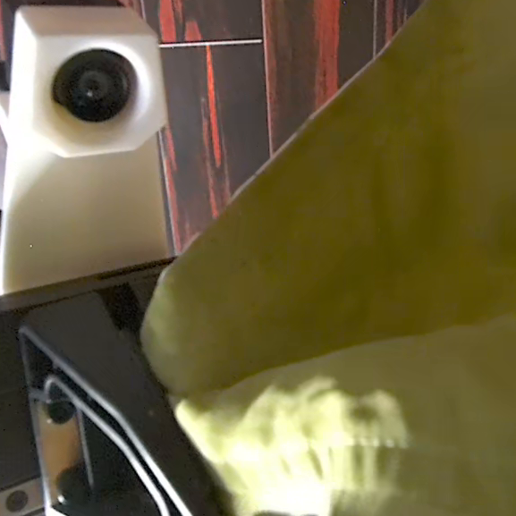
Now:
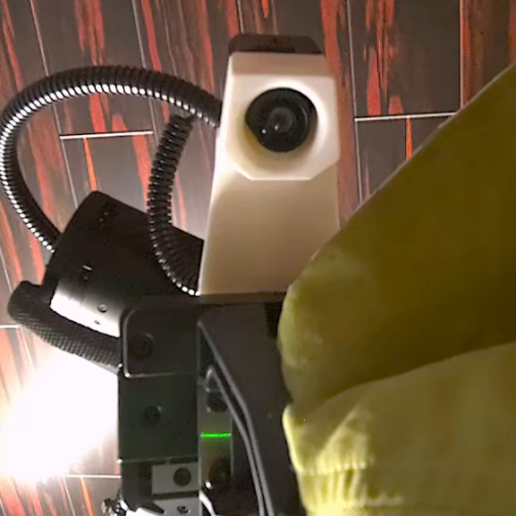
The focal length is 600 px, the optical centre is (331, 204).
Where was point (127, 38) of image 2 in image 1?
out of view
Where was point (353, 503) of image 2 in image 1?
moved
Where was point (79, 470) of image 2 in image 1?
out of view
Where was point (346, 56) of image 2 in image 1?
out of view
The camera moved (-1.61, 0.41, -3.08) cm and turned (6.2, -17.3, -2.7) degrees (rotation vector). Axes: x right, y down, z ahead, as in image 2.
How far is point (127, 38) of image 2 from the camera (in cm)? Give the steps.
In image 1: out of view, so can't triangulate
Depth by eye ≈ 64.5 cm
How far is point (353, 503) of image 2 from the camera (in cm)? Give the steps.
In image 1: it moved, so can't triangulate
Depth by eye ≈ 9.6 cm
